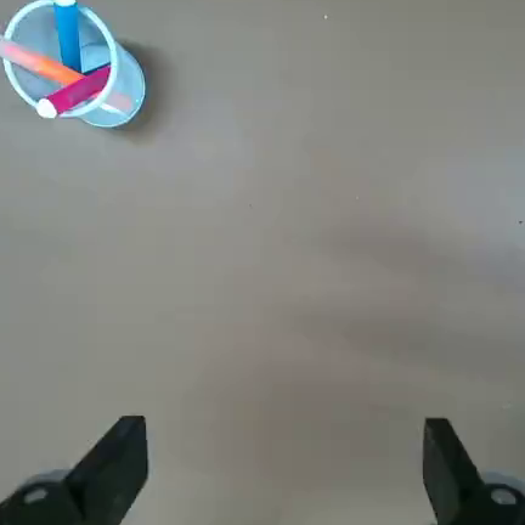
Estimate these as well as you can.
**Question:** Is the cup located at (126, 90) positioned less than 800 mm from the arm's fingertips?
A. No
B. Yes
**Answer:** B

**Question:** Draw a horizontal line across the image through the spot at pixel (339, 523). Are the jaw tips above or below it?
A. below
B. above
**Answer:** B

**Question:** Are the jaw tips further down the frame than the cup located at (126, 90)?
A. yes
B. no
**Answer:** A

